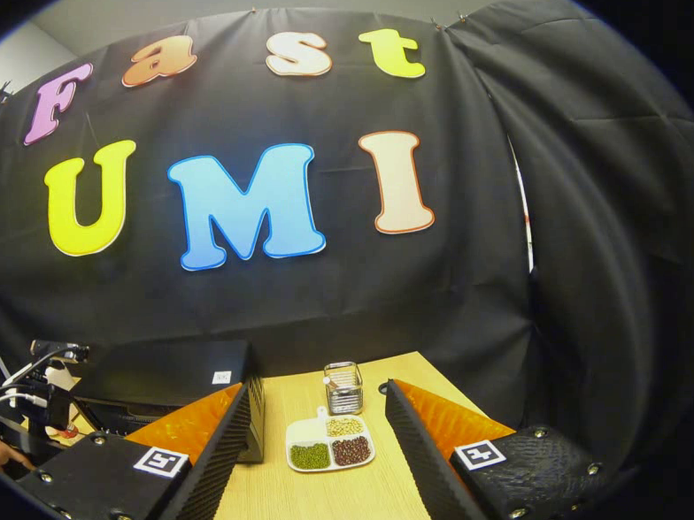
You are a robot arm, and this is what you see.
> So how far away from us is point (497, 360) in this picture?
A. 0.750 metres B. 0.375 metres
A
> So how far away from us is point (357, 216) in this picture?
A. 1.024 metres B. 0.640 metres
B
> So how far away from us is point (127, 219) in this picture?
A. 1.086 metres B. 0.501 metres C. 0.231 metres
B
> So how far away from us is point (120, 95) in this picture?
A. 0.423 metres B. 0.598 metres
A
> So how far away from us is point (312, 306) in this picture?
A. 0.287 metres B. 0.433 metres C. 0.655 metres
C
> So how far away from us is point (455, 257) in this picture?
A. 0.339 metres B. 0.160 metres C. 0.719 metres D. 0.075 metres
C
